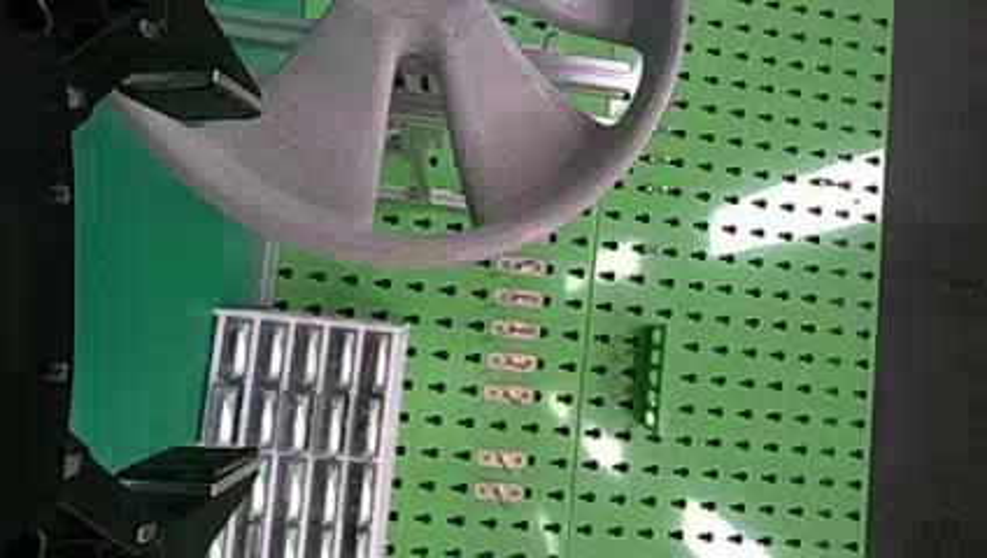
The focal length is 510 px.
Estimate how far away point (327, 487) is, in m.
0.607
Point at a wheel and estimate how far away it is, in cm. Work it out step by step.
Pixel: (282, 168)
Endpoints: (147, 133), (650, 133)
Apparent size = 650 - 147 = 503 px
Real size ≈ 22.6 cm
Depth = focal length · real size / apparent size = 510 · 22.6 / 503 = 22.9 cm
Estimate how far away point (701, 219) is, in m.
0.830
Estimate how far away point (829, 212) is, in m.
0.851
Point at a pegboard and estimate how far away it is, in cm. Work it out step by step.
Pixel: (725, 249)
Endpoints: (280, 279), (876, 279)
Apparent size = 876 - 280 = 596 px
Real size ≈ 98.3 cm
Depth = focal length · real size / apparent size = 510 · 98.3 / 596 = 84.1 cm
